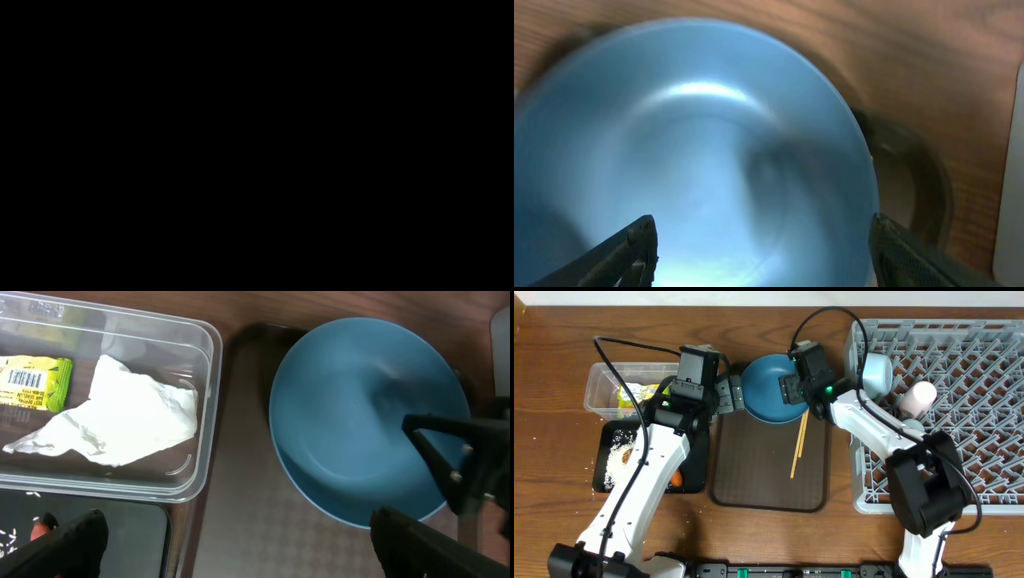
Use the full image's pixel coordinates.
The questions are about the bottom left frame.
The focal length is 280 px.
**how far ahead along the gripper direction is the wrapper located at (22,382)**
~174 mm

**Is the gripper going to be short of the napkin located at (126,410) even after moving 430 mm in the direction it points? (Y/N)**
N

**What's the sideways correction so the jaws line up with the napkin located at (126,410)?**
left: 107 mm

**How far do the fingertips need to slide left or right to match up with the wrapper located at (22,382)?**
left: 200 mm

